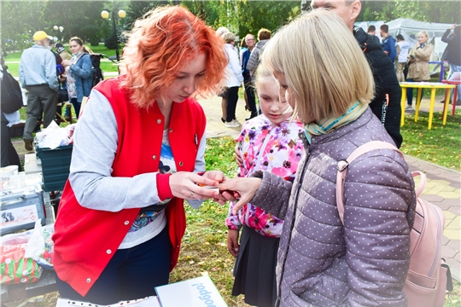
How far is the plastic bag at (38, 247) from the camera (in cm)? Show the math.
Opposite edges: (40, 219), (40, 265)
Real size ≈ 32.5 cm
Size in the image = 265 − 219 = 46 px
Focal length ≈ 370 px
Depth = focal length × real size / size in the image = 370 × 32.5 / 46 = 261.4 cm
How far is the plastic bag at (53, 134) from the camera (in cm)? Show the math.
Opposite edges: (39, 147), (64, 127)
Real size ≈ 29.4 cm
Size in the image = √((64 − 39)² + (147 − 127)²) = 32 px
Depth = focal length × real size / size in the image = 370 × 29.4 / 32 = 339.9 cm
